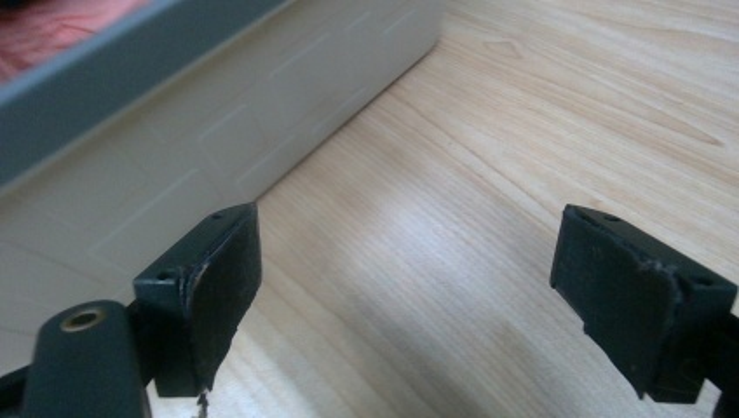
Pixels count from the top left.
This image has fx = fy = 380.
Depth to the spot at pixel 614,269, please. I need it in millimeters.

75 millimeters.

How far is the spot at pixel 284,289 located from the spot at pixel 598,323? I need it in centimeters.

Best guess: 10.1 centimeters.

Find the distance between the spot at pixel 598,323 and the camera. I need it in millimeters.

80 millimeters.

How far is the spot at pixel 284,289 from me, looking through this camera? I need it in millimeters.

Maybe 142 millimeters.

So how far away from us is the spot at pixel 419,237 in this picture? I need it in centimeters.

I'd estimate 14.7 centimeters.

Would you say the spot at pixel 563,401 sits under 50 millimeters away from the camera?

No.

